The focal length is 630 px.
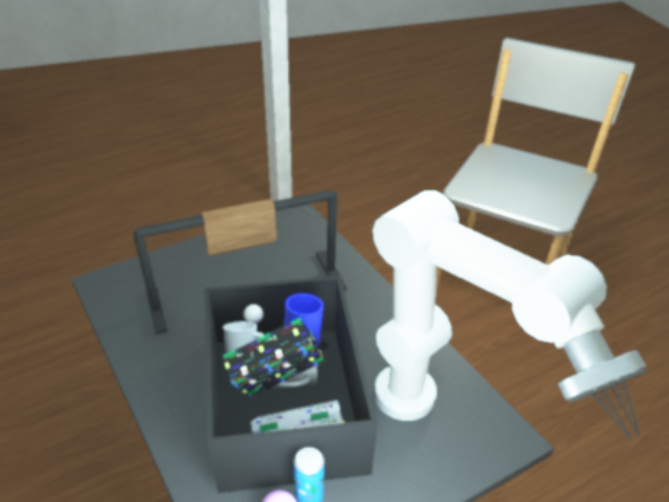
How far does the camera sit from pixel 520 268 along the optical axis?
102.1 centimetres

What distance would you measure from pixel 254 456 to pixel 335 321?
44.2cm

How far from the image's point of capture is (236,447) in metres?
1.08

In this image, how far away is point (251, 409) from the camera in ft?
4.33

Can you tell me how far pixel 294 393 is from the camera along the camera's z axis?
4.455 feet

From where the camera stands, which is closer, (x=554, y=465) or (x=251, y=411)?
(x=251, y=411)

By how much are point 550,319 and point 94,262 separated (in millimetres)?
2093

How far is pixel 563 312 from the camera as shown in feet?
3.19

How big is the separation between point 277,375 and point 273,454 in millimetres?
172

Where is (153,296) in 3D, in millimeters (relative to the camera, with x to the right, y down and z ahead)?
(-436, 108, 1500)

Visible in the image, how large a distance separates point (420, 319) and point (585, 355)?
300 millimetres

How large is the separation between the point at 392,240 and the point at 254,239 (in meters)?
0.51

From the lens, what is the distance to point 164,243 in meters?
2.71

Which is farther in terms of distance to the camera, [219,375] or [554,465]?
[554,465]

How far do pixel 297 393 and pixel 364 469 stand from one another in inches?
9.56

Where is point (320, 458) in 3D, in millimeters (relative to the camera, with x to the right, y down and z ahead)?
(-24, 363, 1086)

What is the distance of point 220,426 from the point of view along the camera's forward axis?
4.216ft

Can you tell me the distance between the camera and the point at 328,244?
5.269 ft

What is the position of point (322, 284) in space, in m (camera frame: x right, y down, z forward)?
(-0.029, 0.076, 1.405)

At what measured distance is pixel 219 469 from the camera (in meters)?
1.12
